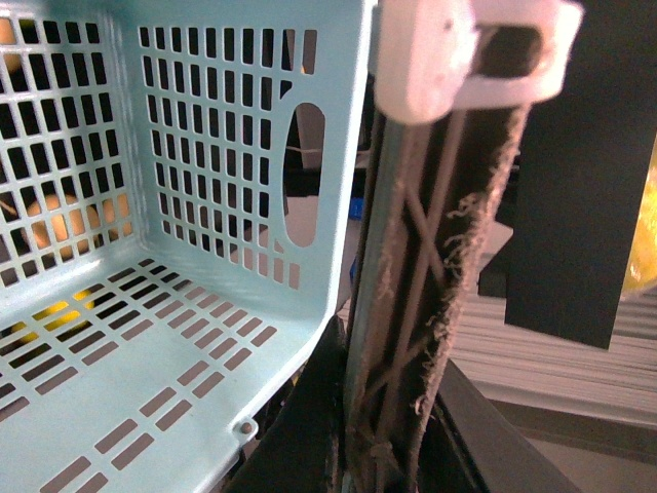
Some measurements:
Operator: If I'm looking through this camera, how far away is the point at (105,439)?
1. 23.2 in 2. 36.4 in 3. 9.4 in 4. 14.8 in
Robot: 3
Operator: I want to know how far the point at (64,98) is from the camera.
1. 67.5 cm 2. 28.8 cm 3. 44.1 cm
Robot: 2
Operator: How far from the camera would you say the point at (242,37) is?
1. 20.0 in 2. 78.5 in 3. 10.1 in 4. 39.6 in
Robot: 3
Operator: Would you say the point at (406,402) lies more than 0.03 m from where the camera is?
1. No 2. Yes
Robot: 2
